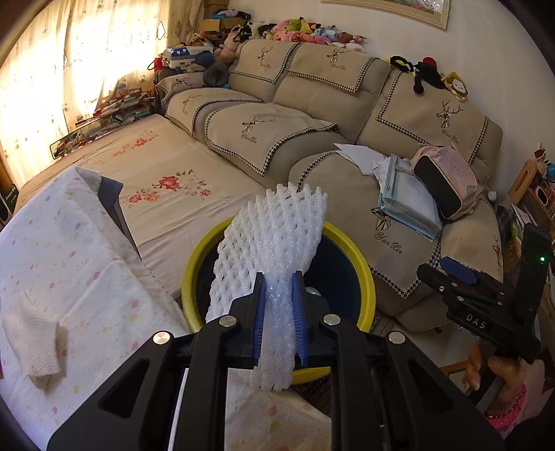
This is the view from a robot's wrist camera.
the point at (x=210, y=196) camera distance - 1.018 metres
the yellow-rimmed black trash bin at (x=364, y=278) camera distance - 0.256 metres
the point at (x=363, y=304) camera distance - 0.237 metres
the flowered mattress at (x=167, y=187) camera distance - 1.032 metres
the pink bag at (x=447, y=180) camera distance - 0.584 metres
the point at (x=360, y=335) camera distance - 0.064 metres
